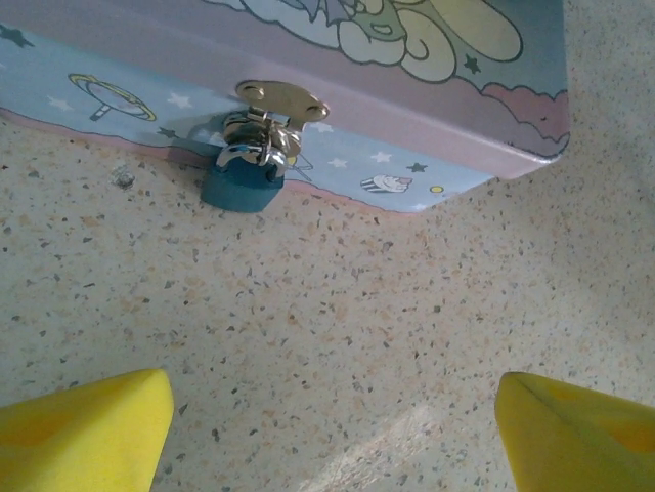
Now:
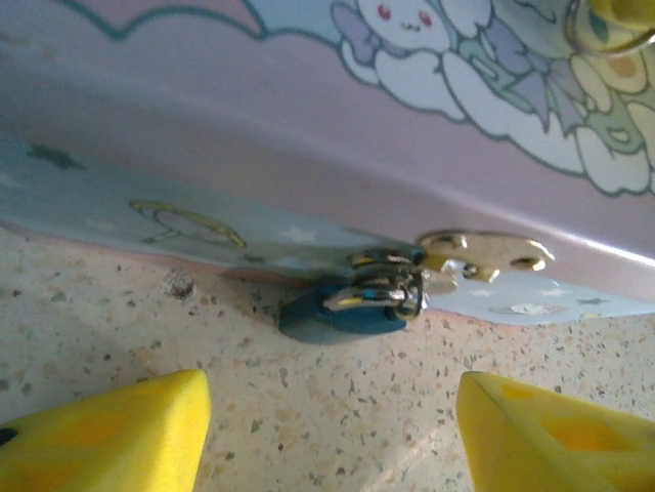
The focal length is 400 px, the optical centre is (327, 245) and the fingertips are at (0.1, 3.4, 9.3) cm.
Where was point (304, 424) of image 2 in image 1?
[207, 290]
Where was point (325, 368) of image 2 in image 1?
[230, 255]
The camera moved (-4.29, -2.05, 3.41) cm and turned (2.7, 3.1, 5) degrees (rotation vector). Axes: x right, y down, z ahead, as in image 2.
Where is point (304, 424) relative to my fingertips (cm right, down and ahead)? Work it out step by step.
Same point in image 1: (207, 290)
Lens distortion: small
Corrected for the turn = (207, 290) rotated by (-2.7, -3.1, -5) degrees = (187, 322)
Parallax in x = 187 − 304 = -117 px
Pixels from centre = 187 − 327 = -140 px
Depth = (focal length × move right − pixels from centre × move ahead) / parallax = (400 × (-4.29) − (-140) × 3.41) / (-117) = (-1716 − (-477.4)) / (-117) = -1238.6 / (-117) = 10.6 cm
Right of the camera = (x − centre x) × depth / focal length = (304 − 327) × 10.6 / 400 = -0.6 cm
Down from the camera = (y − centre y) × depth / focal length = (424 − 245) × 10.6 / 400 = 4.7 cm
Offset = (right, down, depth) − fingertips = (-0.6, 4.7, 10.6) − (0.1, 3.4, 9.3) = (-0.7, 1.3, 1.3) cm
Would closing now pinch that exact spot? maybe
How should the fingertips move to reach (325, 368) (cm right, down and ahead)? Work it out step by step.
Same point in image 1: (230, 255)
Lens distortion: small
Corrected for the turn = (230, 255) rotated by (-2.7, -3.1, -5) degrees = (209, 284)
Parallax in x = 209 − 325 = -116 px
Pixels from centre = 209 − 327 = -118 px
Depth = (focal length × move right − pixels from centre × move ahead) / parallax = (400 × (-4.29) − (-118) × 3.41) / (-116) = (-1716 − (-402.38)) / (-116) = -1313.62 / (-116) = 11.3 cm
Right of the camera = (x − centre x) × depth / focal length = (325 − 327) × 11.3 / 400 = -0.1 cm
Down from the camera = (y − centre y) × depth / focal length = (368 − 245) × 11.3 / 400 = 3.5 cm
Offset = (right, down, depth) − fingertips = (-0.1, 3.5, 11.3) − (0.1, 3.4, 9.3) = (-0.2, 0.1, 2.0) cm
Would closing now pinch that exact spot? no
